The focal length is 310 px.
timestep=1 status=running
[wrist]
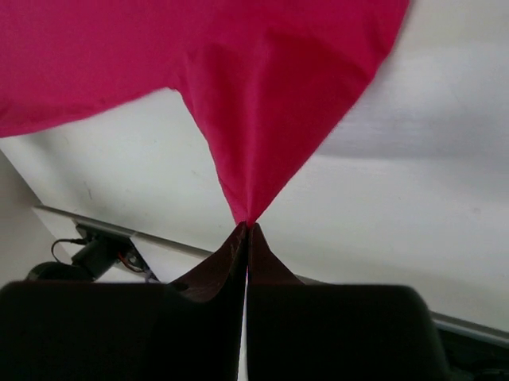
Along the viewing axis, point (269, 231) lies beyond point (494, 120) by 16 cm.
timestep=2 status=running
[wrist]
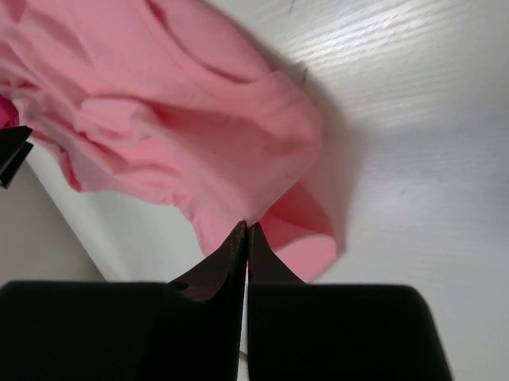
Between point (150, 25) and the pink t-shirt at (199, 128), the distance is 8 cm.
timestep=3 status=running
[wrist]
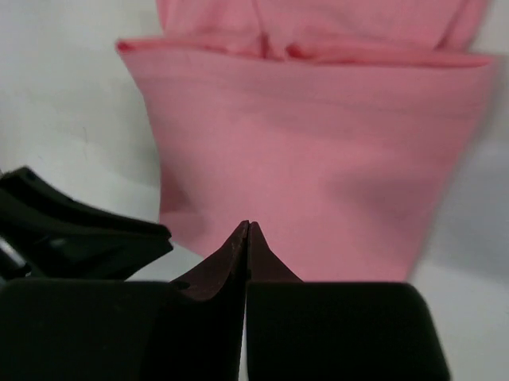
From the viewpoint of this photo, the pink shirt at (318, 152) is 21 cm away.
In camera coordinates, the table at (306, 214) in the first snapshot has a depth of 28 cm.
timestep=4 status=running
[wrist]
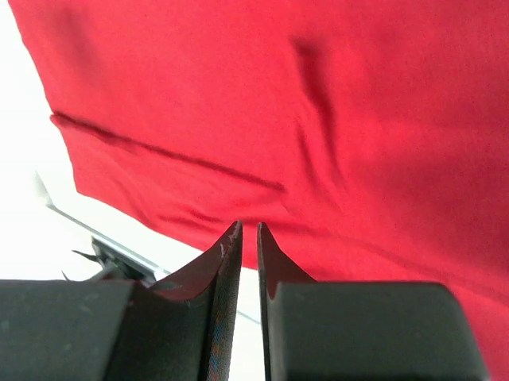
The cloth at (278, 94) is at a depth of 21 cm.
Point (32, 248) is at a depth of 68 cm.
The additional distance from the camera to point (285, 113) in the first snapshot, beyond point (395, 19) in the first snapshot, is 4 cm.
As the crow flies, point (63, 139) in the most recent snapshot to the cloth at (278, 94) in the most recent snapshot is 39 cm.
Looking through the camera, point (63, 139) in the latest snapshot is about 45 cm away.
